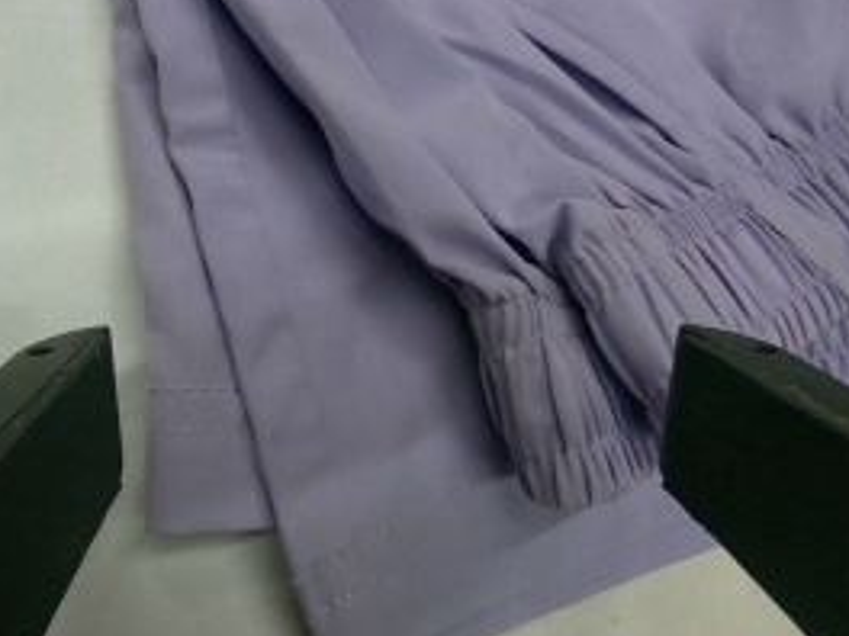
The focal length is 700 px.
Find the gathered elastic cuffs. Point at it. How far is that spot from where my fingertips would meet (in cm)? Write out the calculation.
Where the fingertips would meet: at (397, 358), depth ≈ 11.4 cm
Gathered elastic cuffs: at (622, 393), depth ≈ 12.3 cm
Ahead = object depth - fingertip depth = 12.3 - 11.4 = 0.9 cm
Right of the fingertips ≈ 4.0 cm
Down from the fingertips ≈ 0.7 cm
Total distance = √(ahead² + right² + down²) = √(0.9² + 4.0² + 0.7²) = 4.2 cm
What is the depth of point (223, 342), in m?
0.116
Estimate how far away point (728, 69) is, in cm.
16.3
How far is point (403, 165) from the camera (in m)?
0.118
